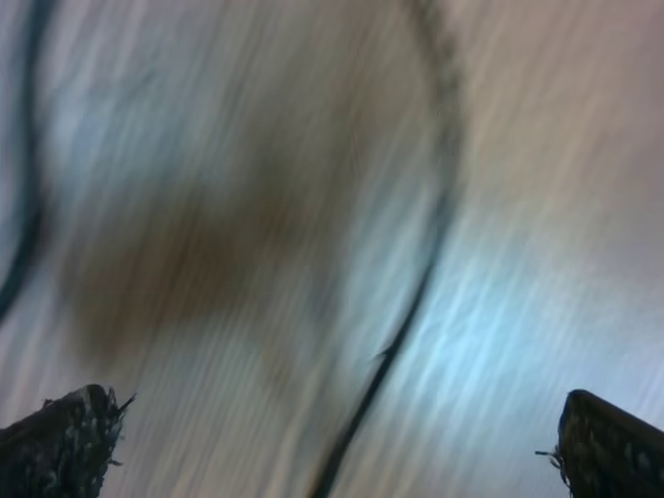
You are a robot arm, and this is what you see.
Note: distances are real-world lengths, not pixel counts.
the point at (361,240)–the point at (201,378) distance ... 7.3 centimetres
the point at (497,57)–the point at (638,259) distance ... 10.8 centimetres
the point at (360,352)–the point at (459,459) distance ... 7.0 centimetres
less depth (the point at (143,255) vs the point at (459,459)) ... the point at (143,255)
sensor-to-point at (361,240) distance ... 15.8 centimetres
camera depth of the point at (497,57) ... 15.5 centimetres
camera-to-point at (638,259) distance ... 18.8 centimetres
